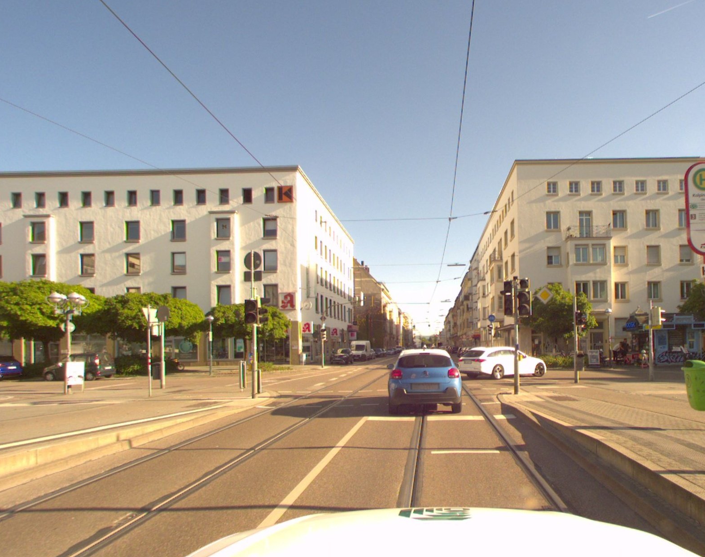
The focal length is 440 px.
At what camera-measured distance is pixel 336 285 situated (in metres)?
57.1

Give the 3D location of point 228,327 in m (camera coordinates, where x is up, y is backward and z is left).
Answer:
(-3.47, -31.52, 8.18)

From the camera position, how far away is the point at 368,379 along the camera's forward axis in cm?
2101

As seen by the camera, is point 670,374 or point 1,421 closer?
point 1,421

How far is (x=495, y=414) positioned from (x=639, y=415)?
2864 mm

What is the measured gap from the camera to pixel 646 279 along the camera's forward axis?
35.3 meters

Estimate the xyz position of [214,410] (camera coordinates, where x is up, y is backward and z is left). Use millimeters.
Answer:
(-3158, -10828, 3222)

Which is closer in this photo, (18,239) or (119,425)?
(119,425)

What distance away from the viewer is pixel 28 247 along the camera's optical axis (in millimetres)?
45967

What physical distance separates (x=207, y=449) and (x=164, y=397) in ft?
32.2

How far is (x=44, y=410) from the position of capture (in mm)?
13457

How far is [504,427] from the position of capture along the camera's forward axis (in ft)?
24.2

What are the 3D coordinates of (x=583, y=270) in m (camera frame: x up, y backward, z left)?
(0.79, -35.76, -20.25)

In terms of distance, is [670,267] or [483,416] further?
[670,267]

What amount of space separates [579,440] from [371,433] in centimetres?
350

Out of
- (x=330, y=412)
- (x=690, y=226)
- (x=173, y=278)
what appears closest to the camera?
(x=690, y=226)

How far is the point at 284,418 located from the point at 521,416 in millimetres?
5107

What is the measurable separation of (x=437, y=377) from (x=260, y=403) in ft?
18.8

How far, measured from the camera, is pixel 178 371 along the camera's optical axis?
34912 mm

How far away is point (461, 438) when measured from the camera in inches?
265

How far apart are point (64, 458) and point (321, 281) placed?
144 ft

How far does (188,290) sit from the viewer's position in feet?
141

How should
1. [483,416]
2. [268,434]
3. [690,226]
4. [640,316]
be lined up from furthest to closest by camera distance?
1. [640,316]
2. [483,416]
3. [268,434]
4. [690,226]
